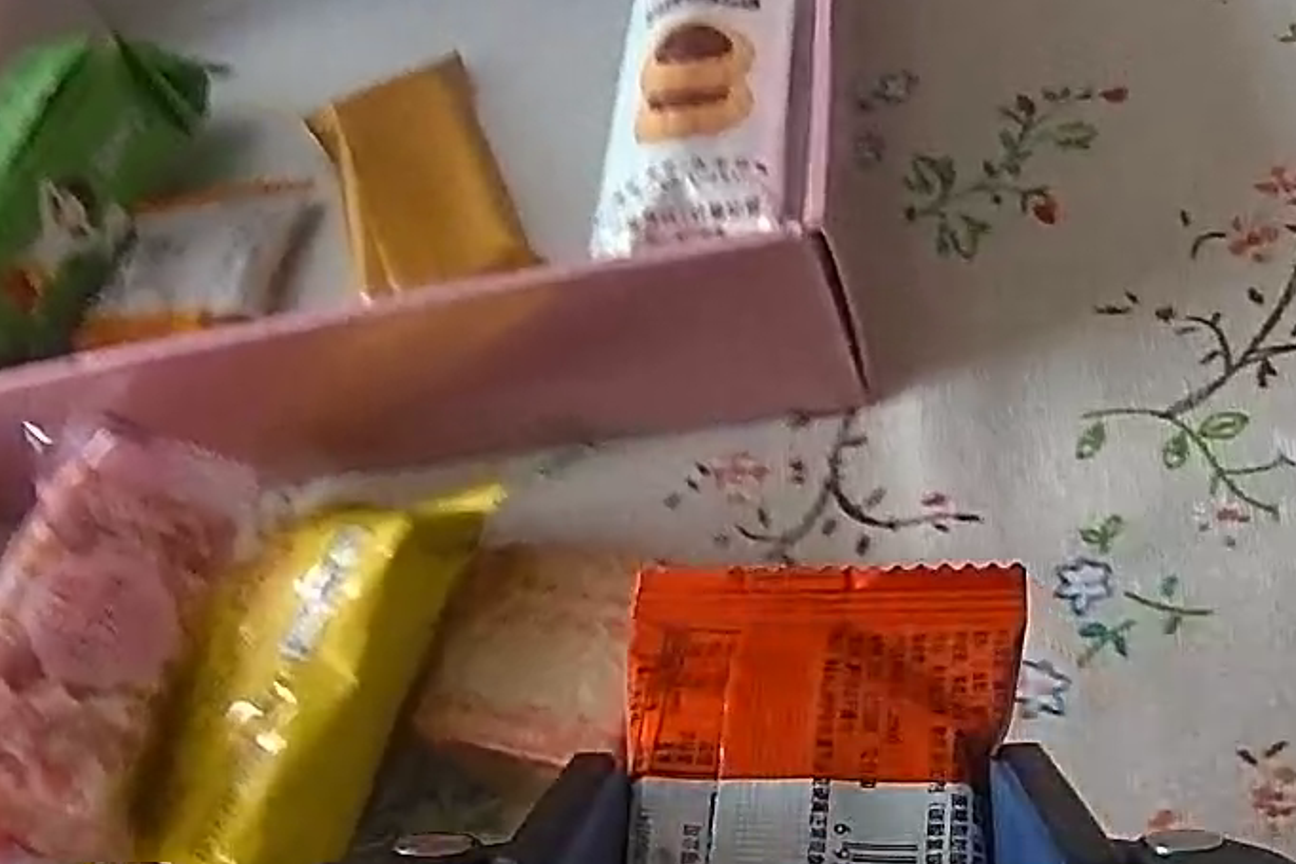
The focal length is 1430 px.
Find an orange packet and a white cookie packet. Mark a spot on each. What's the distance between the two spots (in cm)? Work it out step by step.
Orange packet: at (878, 676), depth ≈ 12.7 cm
White cookie packet: at (698, 120), depth ≈ 25.6 cm
Gap in the image plane ≈ 8.5 cm
Depth gap = 25.6 - 12.7 = 12.9 cm
Straight-line distance = sqrt(gap in the image plane^2 + depth gap^2) = sqrt(8.5^2 + 12.9^2) = 15.4 cm
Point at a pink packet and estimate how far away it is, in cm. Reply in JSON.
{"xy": [65, 659], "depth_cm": 20.4}
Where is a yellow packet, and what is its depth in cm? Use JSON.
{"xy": [318, 635], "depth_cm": 20.6}
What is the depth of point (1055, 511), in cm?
22.3
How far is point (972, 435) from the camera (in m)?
0.236
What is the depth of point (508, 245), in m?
0.273
